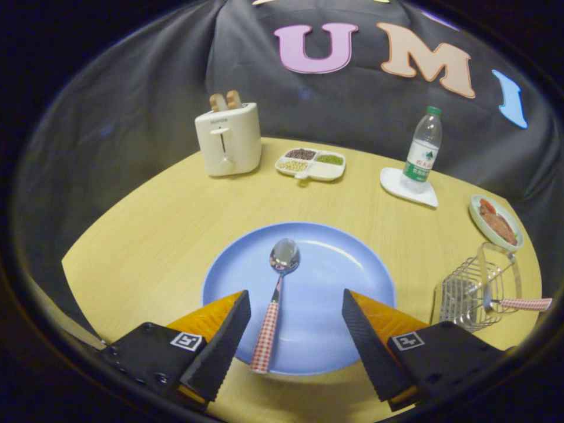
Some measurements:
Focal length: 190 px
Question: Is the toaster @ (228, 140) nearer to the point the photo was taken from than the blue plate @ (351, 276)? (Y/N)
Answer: N

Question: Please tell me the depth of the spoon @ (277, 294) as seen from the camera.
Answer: That's 184 mm.

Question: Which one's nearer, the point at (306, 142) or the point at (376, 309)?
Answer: The point at (376, 309), I think.

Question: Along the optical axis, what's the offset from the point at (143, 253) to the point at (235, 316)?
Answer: About -159 mm.

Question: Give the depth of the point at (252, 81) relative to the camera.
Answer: The camera is 589 mm from the point at (252, 81).

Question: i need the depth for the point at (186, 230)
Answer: It's roughly 307 mm from the lens.

